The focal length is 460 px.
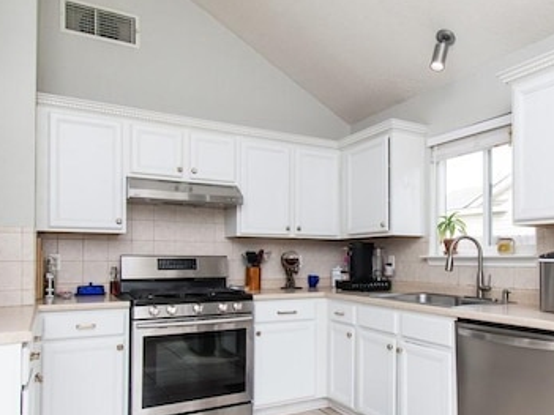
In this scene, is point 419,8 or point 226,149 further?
point 226,149

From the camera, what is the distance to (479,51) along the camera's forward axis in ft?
9.64

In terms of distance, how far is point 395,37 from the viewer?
322 centimetres

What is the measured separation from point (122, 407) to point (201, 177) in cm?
163

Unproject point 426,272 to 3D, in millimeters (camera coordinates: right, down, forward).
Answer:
(1157, 497, 3388)

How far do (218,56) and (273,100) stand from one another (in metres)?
0.57

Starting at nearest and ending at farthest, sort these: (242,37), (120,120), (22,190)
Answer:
(22,190) < (120,120) < (242,37)

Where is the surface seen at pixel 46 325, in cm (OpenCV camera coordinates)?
(-127, 68, 275)

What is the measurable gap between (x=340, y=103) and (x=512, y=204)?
2051mm

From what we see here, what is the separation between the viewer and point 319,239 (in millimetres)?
4025

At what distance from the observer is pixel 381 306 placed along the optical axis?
2828mm

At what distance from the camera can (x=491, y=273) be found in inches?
110

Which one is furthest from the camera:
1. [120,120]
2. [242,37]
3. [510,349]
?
[242,37]

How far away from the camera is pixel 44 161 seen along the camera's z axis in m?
3.16

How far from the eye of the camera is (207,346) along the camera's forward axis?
3.05 m

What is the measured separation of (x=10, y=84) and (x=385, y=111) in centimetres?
268

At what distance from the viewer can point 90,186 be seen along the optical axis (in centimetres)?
325

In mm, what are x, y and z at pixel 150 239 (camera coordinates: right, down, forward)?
(-925, 254, 3659)

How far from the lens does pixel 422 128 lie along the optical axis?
3.51m

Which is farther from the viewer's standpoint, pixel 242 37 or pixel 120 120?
pixel 242 37

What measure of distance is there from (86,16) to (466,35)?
8.90ft

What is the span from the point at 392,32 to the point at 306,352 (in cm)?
235

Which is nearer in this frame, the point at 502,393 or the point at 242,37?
the point at 502,393
